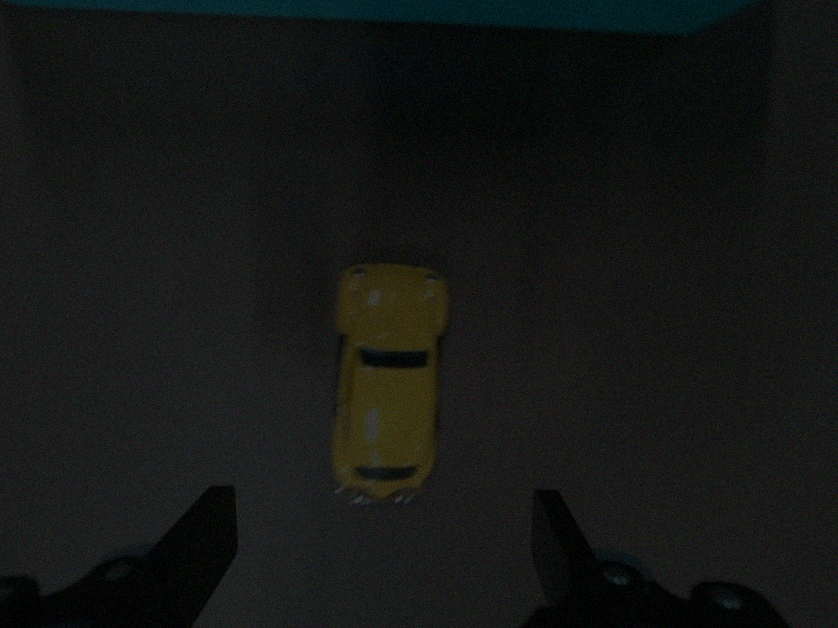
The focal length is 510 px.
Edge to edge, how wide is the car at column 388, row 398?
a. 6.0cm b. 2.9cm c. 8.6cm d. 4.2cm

d

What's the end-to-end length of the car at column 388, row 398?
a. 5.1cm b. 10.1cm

b

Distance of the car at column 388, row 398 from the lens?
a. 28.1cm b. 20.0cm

b

